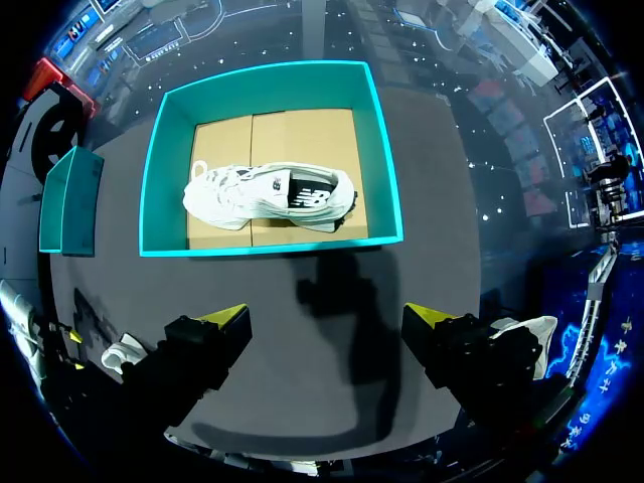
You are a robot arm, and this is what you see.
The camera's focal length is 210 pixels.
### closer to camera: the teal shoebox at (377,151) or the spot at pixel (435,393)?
the teal shoebox at (377,151)

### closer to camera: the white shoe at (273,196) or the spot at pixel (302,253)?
the white shoe at (273,196)

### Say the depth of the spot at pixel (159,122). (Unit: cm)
24.7 centimeters

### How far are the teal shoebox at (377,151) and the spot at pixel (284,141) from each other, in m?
0.198 meters

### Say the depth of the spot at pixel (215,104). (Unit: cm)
32.5 centimeters

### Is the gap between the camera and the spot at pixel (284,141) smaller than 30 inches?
yes

